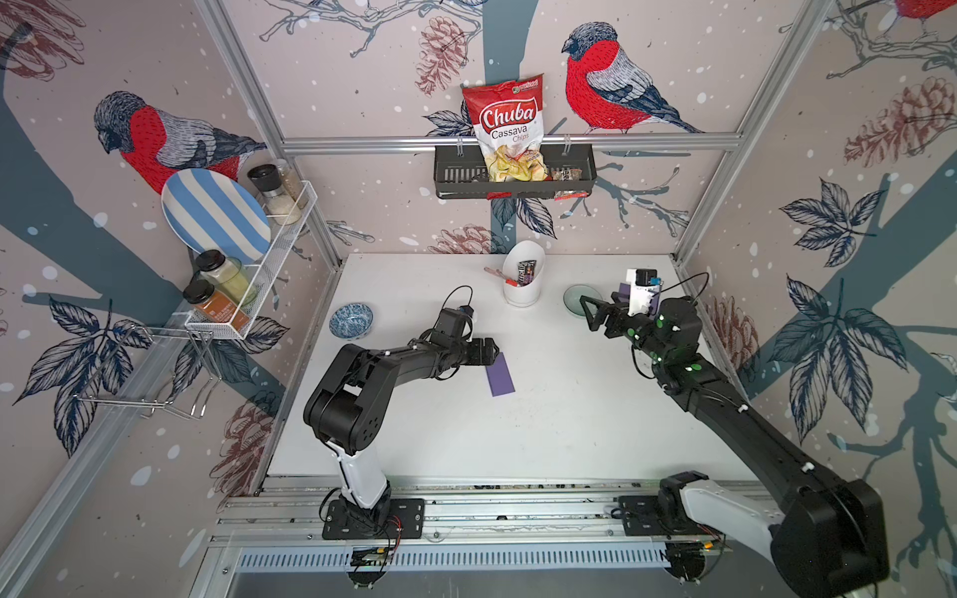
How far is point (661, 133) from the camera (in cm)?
96.6
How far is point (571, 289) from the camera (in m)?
1.078
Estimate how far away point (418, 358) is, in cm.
64.4
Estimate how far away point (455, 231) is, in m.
1.219
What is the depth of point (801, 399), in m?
0.807
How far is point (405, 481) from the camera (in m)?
0.931
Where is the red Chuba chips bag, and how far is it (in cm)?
(508, 117), 81.5 cm
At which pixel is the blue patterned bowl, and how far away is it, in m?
(352, 321), 1.066 m
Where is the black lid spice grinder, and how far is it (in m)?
(265, 179), 0.796 m
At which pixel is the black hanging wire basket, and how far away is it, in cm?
(460, 171), 96.1 cm
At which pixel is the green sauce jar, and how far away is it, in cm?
(228, 275), 65.8 cm
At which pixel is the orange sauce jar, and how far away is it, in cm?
(217, 306), 62.5 cm
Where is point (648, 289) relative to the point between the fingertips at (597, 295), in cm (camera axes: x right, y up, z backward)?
6.3, 1.4, 11.4
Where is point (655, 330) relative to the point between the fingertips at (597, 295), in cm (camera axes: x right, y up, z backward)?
5.4, -5.7, 15.9
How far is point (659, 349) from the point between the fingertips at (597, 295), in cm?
18.9
